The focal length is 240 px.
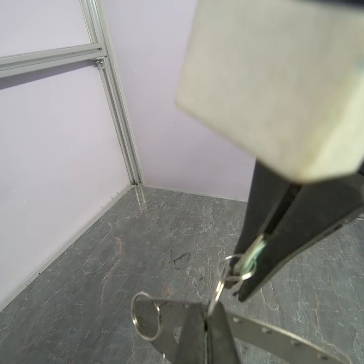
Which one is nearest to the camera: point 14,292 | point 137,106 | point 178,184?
point 14,292

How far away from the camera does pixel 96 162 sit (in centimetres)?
72.4

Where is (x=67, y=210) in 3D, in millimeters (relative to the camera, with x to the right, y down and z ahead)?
(-298, 70, 655)

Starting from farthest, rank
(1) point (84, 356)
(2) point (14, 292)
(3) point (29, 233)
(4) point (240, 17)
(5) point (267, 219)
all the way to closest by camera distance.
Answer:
(3) point (29, 233) → (2) point (14, 292) → (1) point (84, 356) → (5) point (267, 219) → (4) point (240, 17)

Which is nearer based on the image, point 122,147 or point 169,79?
point 169,79

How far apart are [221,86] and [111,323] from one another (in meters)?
0.482

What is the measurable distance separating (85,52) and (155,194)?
40.1 centimetres

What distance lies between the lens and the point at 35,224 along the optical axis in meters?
0.579

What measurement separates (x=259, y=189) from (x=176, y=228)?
51.5cm

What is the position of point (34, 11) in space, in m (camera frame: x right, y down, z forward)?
(-0.304, -0.332, 0.520)

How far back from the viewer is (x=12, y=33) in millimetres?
491

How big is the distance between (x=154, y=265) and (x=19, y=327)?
0.258m

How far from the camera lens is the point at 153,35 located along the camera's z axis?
608 millimetres

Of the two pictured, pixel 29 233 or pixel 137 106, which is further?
pixel 137 106

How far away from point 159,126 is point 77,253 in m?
0.392

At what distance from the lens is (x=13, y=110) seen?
0.515 metres

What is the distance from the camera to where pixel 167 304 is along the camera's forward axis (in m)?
0.105

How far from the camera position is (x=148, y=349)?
38.3 centimetres

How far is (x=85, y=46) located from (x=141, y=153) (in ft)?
1.044

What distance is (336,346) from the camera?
33.8 centimetres

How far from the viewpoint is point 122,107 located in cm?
74.5

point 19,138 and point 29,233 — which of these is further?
point 29,233

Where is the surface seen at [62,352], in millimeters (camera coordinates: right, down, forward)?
(-193, 261, 405)
